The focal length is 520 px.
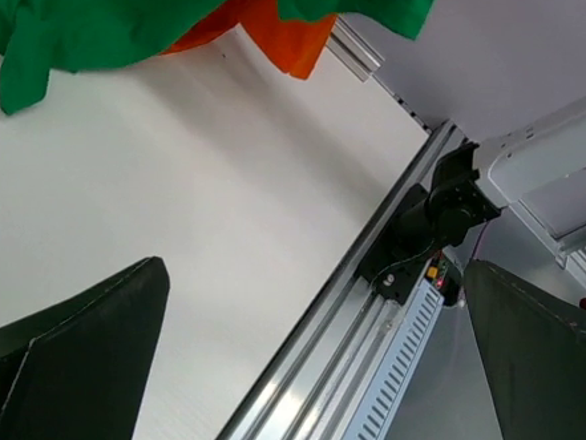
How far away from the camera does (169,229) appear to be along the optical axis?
486 millimetres

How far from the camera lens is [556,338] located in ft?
0.30

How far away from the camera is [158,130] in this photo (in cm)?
53.1

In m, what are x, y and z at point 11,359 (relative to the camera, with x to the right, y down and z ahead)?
(-0.041, 0.021, 0.079)

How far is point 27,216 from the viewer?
424mm

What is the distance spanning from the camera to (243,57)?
655mm

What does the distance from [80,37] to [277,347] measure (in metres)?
0.35

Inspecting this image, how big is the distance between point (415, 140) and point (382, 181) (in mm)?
136

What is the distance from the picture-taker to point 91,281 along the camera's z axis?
1.402ft

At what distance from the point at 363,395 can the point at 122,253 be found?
0.26m

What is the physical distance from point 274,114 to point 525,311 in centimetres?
55.8

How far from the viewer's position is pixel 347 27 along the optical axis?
0.79m

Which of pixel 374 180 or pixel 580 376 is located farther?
pixel 374 180

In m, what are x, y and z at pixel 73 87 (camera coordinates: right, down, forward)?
(-0.210, -0.128, 0.502)

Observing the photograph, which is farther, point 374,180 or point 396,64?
point 396,64

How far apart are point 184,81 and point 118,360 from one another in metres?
0.51

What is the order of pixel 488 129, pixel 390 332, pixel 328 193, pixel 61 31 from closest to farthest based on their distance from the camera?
pixel 61 31 < pixel 390 332 < pixel 328 193 < pixel 488 129

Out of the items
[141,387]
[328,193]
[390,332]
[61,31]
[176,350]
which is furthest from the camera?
[328,193]

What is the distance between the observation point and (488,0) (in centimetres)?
71.7

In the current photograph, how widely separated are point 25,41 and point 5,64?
0.088 ft

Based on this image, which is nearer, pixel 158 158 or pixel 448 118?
pixel 158 158

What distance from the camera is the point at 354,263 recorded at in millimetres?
584

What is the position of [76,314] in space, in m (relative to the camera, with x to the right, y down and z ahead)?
(-0.041, 0.018, 0.101)
